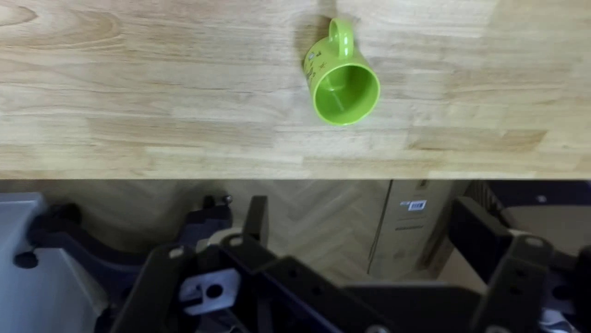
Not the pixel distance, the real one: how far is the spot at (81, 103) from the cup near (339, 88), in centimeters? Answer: 37.5 centimeters
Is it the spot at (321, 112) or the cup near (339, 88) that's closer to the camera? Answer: the spot at (321, 112)
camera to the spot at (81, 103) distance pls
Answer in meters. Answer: 0.487 meters
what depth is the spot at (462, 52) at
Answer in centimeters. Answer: 50.7 centimeters
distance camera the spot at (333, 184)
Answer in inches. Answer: 63.7 inches
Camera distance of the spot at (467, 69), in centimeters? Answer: 52.6 centimeters
